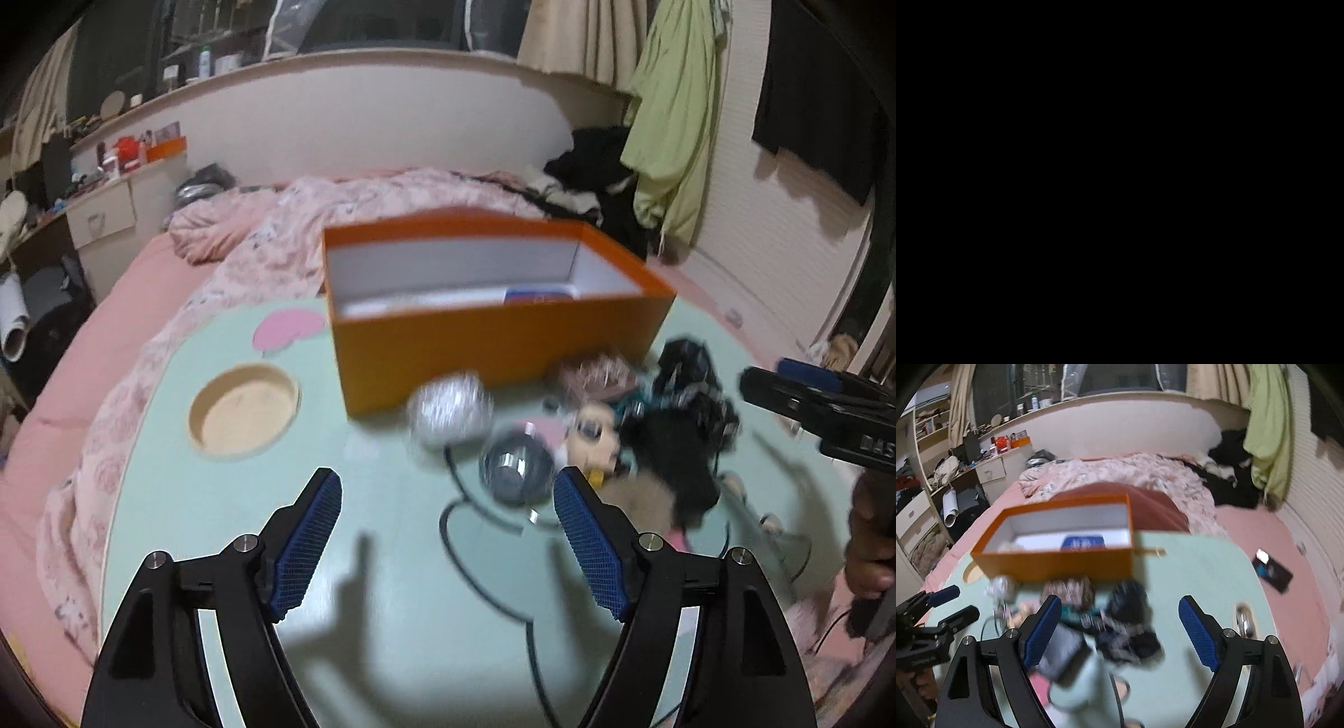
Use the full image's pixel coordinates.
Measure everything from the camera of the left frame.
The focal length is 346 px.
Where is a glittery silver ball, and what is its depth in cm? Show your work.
Pixel: (452, 412)
Edges: (408, 424), (489, 397)
Span in pixels = √((489 − 408)² + (424 − 397)²) = 85 px
True span ≈ 4.3 cm
Distance from the camera = focal length × true span ÷ span in pixels = 346 × 4.3 ÷ 85 = 17.5 cm
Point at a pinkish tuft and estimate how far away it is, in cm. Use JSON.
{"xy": [600, 376], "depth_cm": 20.1}
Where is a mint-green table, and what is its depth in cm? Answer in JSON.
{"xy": [224, 504], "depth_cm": 13.9}
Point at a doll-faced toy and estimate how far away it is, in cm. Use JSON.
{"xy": [594, 437], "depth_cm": 15.1}
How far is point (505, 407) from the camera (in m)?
0.204
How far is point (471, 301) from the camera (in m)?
0.290
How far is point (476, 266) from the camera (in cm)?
28.2
